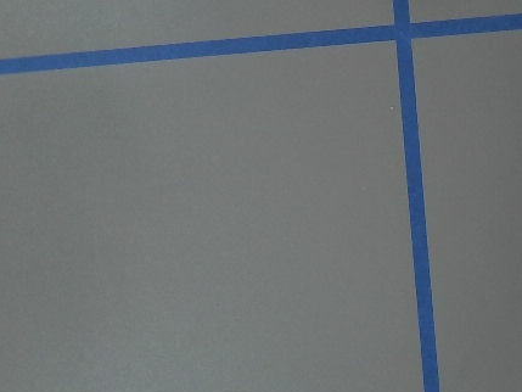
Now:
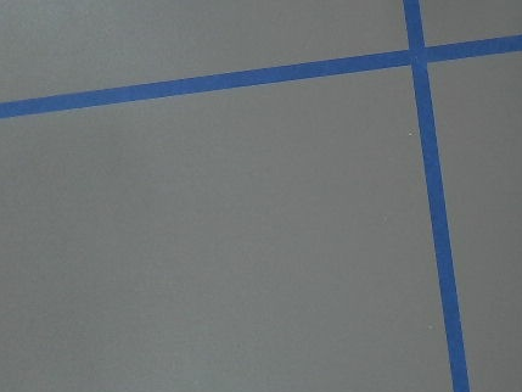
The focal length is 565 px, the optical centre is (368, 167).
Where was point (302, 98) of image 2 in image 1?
[288, 67]
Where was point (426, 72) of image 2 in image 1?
[410, 48]
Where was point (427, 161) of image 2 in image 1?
[407, 135]
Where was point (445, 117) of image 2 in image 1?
[427, 93]
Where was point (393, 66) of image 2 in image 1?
[378, 40]
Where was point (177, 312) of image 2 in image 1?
[160, 269]
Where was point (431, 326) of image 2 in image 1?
[403, 293]
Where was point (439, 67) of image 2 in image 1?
[423, 43]
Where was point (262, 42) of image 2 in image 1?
[251, 10]
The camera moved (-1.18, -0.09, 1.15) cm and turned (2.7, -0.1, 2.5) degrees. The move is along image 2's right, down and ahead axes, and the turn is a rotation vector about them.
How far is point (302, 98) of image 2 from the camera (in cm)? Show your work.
Match in image 1: (288, 67)
Lens distortion: small
With the camera's turn undone = (288, 67) rotated by (-2.7, 0.1, -2.5) degrees = (286, 98)
Parallax in x = 286 - 302 = -16 px
Pixels from centre = 286 - 368 = -82 px
Depth = (focal length * move right - pixels from centre * move ahead) / parallax = (565 * (-1.18) - (-82) * 1.15) / (-16) = (-666.7 - (-94.3)) / (-16) = -572.4 / (-16) = 35.8 cm
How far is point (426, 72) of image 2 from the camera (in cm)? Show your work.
Match in image 1: (410, 48)
Lens distortion: small
With the camera's turn undone = (410, 48) rotated by (-2.7, 0.1, -2.5) degrees = (406, 74)
Parallax in x = 406 - 426 = -20 px
Pixels from centre = 406 - 368 = 38 px
Depth = (focal length * move right - pixels from centre * move ahead) / parallax = (565 * (-1.18) - 38 * 1.15) / (-20) = (-666.7 - 43.7) / (-20) = -710.4 / (-20) = 35.5 cm
